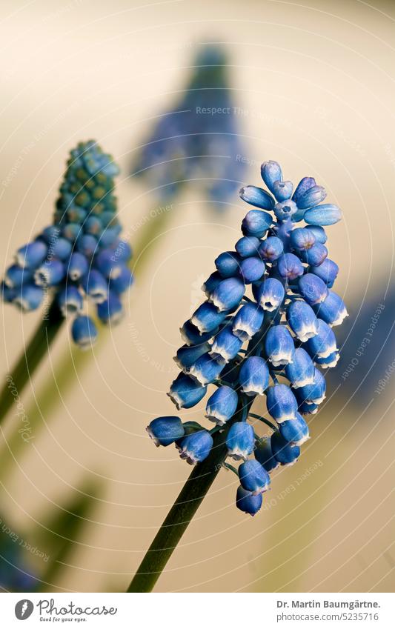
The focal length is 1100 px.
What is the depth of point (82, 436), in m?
0.198
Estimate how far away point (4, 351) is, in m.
0.192
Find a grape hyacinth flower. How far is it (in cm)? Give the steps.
Location: (260, 336)
Edge pixels: (236, 505), (301, 179)
Span in pixels = √((301 - 236)² + (505 - 179)²) = 332 px
Physical span ≈ 4.4 cm
Depth = focal length × physical span / span in pixels = 1100 × 4.4 / 332 = 14.6 cm
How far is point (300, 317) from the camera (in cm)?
14.5
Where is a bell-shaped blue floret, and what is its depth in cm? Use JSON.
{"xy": [221, 405], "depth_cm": 14.5}
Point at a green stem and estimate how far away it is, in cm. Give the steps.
Location: (182, 510)
Edge pixels: (136, 590), (247, 401)
Span in pixels = √((247 - 136)² + (590 - 401)²) = 219 px
Physical span ≈ 3.0 cm
Depth = focal length × physical span / span in pixels = 1100 × 3.0 / 219 = 15.1 cm
